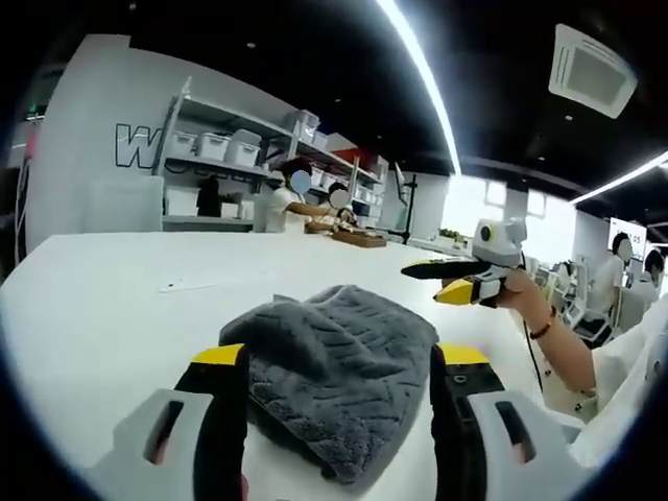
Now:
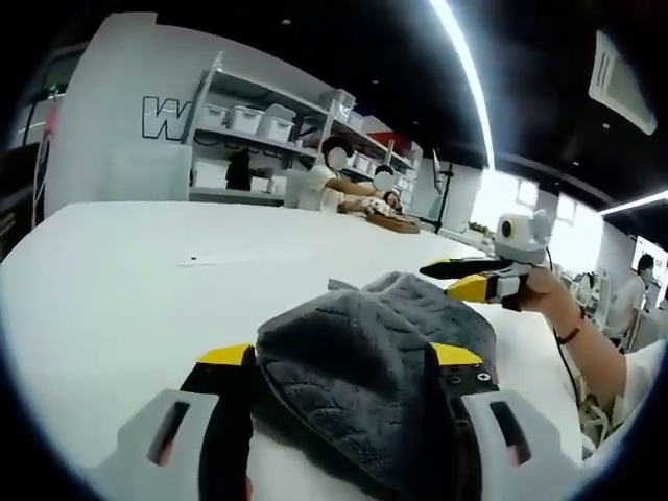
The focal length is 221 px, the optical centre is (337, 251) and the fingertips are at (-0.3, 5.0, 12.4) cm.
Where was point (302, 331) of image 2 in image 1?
[246, 332]
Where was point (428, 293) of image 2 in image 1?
[366, 301]
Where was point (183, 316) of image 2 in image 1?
[165, 331]
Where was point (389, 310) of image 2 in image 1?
[320, 315]
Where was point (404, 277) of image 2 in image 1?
[345, 288]
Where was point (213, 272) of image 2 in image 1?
[189, 297]
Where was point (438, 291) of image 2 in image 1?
[378, 298]
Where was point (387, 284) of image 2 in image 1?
[329, 296]
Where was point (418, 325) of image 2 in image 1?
[348, 327]
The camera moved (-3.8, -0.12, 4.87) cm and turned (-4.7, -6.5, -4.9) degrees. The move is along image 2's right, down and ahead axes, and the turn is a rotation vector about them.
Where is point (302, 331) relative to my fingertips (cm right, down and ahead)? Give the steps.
In image 1: (246, 332)
Lens distortion: too large to triangulate
Depth by eye ≈ 12.0 cm
Right of the camera ≈ -2.0 cm
Down from the camera ≈ 4.6 cm
Offset = (right, down, depth) − fingertips = (-2.0, 4.6, 12.0) − (-0.3, 5.0, 12.4) = (-1.7, -0.4, -0.4) cm
Would the fingertips close on that exact spot? yes
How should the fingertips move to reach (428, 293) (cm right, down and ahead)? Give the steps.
In image 1: (366, 301)
Lens distortion: too large to triangulate
Depth by eye ≈ 24.4 cm
Right of the camera ≈ 10.8 cm
Down from the camera ≈ 5.1 cm
Offset = (right, down, depth) − fingertips = (10.8, 5.1, 24.4) − (-0.3, 5.0, 12.4) = (11.1, 0.1, 12.0) cm
Would the fingertips close on that exact spot? no
